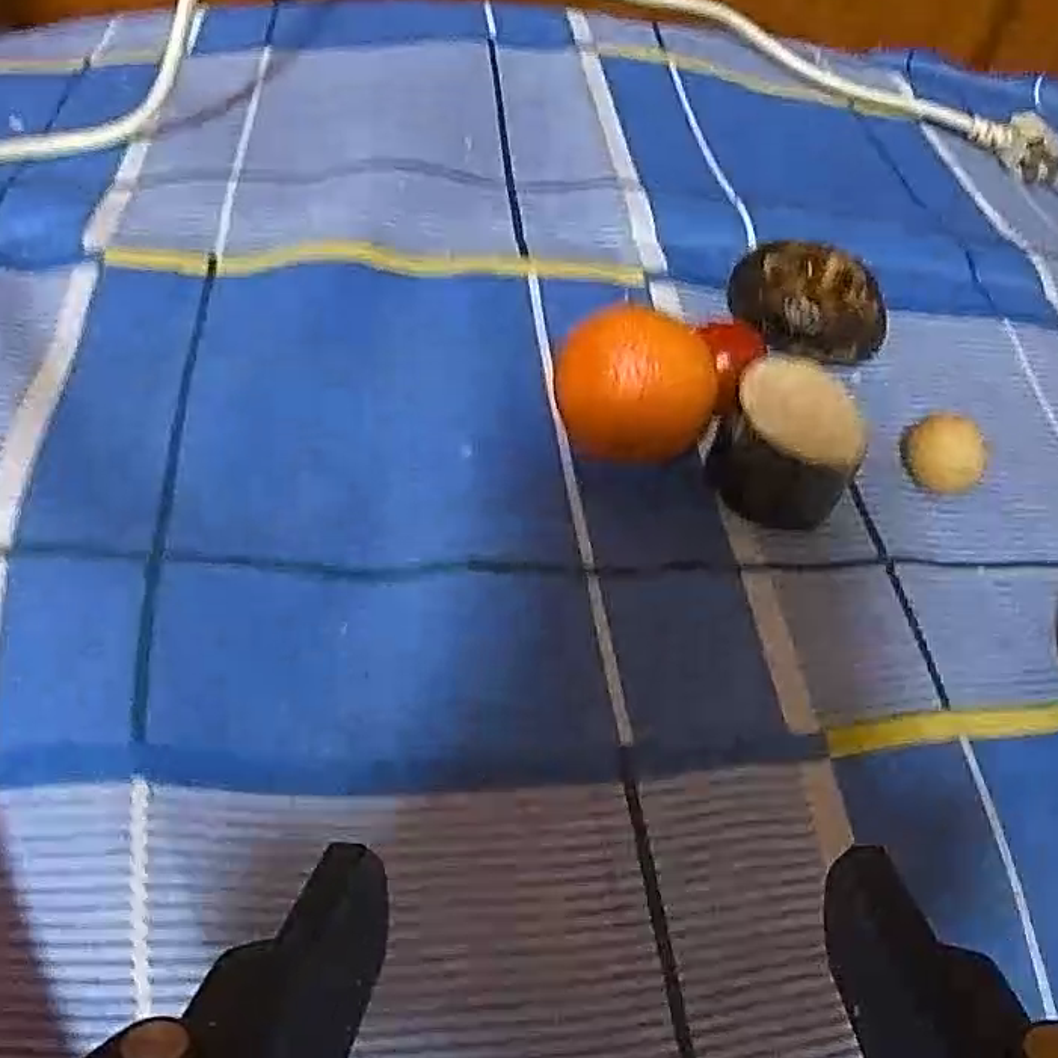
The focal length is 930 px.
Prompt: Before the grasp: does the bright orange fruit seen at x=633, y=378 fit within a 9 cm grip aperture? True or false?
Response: true

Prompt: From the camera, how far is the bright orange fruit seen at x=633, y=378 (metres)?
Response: 0.202 m

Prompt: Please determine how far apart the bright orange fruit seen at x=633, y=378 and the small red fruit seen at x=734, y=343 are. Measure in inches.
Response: 1.6 in

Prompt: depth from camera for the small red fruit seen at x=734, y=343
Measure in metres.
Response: 0.227 m

